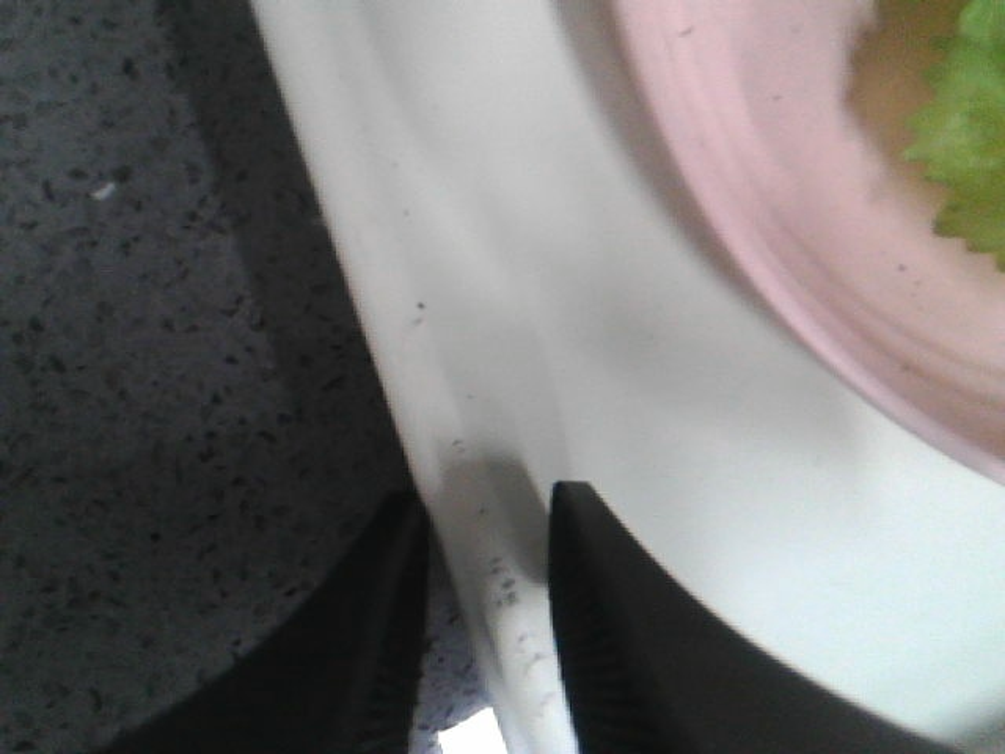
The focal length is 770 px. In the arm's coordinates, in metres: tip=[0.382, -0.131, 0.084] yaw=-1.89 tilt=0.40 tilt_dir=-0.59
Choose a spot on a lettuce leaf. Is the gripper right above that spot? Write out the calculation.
Lettuce leaf: at (958, 129)
Going straight down, the gripper lands at: (483, 532)
Gap right in the image ≈ 0.071 m
Gap up in the image ≈ 0.065 m
Image right, in the arm's axes = (cos(yaw), sin(yaw)) = (cos(-1.89), sin(-1.89)) = (-0.314, -0.949)
Image up, in the arm's axes = (-sin(yaw), cos(yaw)) = (0.949, -0.314)
Move = gap right · image right + gap up · image up = 0.071 · (-0.314, -0.949) + 0.065 · (0.949, -0.314) = (0.039, -0.088) m
New position = tip + move = (0.382, -0.131) + (0.039, -0.088) = (0.421, -0.219) m
Length of the move = √(0.039² + (-0.088)²) = 0.096 m
Lined up (within 0.02 m)? 0.096 ≥ 0.02, so no
